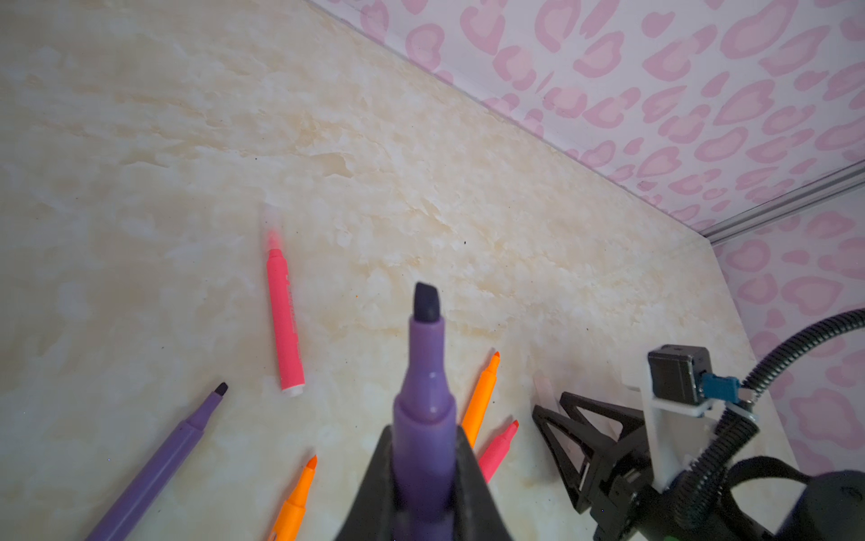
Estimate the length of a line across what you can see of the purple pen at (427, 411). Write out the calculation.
True size ≈ 1.3 cm
Edges: (393, 411), (455, 412)
Apparent size = √((455 − 393)² + (412 − 411)²) = 62 px
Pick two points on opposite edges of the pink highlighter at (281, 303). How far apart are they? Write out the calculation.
True size ≈ 13.3 cm
Edges: (271, 223), (294, 395)
Apparent size = √((294 − 271)² + (395 − 223)²) = 174 px
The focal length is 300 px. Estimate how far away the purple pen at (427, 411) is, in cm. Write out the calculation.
Depth = focal length × true size ÷ apparent size = 300 × 1.3 ÷ 62 = 6.3 cm
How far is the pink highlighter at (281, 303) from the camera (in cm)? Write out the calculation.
Depth = focal length × true size ÷ apparent size = 300 × 13.3 ÷ 174 = 22.9 cm
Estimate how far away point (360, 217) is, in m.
0.303
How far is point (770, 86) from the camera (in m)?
0.464
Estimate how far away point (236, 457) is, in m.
0.194
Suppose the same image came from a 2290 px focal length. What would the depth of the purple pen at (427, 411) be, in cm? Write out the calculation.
Depth = focal length × true size ÷ apparent size = 2290 × 1.3 ÷ 62 = 48.0 cm
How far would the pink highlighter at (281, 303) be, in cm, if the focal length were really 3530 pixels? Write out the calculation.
Depth = focal length × true size ÷ apparent size = 3530 × 13.3 ÷ 174 = 269.8 cm
